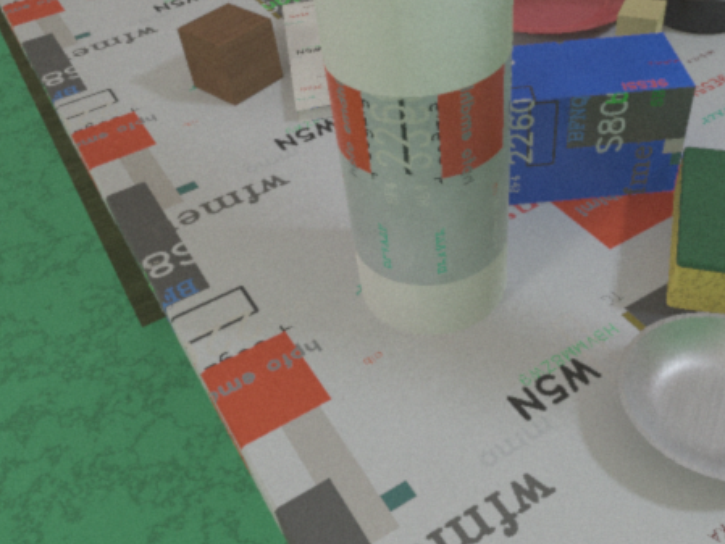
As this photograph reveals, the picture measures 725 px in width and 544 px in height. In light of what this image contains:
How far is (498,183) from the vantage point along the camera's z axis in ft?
1.235

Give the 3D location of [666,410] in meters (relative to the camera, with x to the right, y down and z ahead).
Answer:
(0.151, 0.069, 0.373)

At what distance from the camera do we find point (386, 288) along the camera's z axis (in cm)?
41.7

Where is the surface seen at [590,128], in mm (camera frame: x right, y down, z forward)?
(139, -88, 459)

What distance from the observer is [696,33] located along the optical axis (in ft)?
2.064

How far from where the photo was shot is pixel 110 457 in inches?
46.12

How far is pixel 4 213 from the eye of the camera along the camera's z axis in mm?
1636

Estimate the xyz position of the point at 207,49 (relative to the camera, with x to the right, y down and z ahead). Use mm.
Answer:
(-120, -174, 604)

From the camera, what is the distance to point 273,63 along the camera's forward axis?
637 mm

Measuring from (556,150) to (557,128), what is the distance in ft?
0.055

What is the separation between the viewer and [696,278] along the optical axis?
0.402 meters

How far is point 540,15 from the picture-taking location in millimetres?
675

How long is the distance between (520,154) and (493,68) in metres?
0.151

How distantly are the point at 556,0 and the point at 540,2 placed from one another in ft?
0.049

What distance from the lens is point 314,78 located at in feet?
2.043

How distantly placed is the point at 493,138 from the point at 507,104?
0.018m
